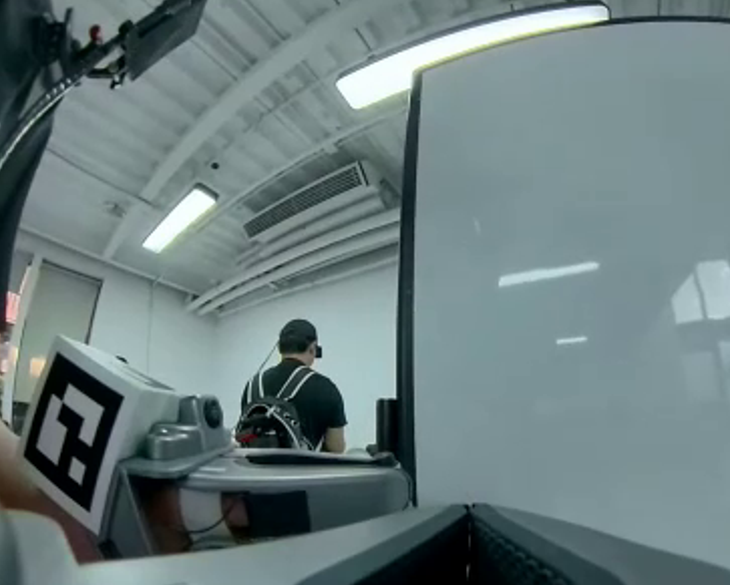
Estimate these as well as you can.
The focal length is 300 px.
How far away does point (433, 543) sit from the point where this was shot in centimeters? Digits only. 6.7
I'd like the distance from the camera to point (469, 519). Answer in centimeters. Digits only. 7.9
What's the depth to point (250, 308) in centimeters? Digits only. 402.6
